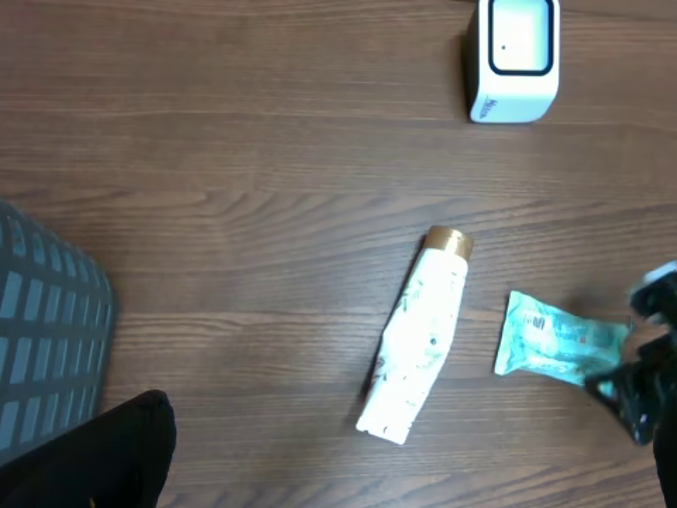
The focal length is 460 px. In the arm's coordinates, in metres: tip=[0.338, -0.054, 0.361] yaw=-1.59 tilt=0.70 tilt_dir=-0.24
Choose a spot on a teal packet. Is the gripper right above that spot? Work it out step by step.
Teal packet: pixel (556, 345)
Going straight down, the gripper lands at: (339, 371)
Offset right in the picture ≈ 0.223 m
Offset up in the picture ≈ 0.028 m
Picture right, in the arm's axes = (cos(yaw), sin(yaw)) = (cos(-1.59), sin(-1.59)) = (-0.019, -1.000)
Picture up, in the arm's axes = (-sin(yaw), cos(yaw)) = (1.000, -0.019)
Move = offset right × picture right + offset up × picture up = 0.223 × (-0.019, -1.000) + 0.028 × (1.000, -0.019) = (0.024, -0.224) m
Target = tip + move = (0.338, -0.054) + (0.024, -0.224) = (0.362, -0.278) m
Distance to move = √(0.024² + (-0.224)²) = 0.225 m
Lined up (within 0.02 m)? 0.225 ≥ 0.02, so no
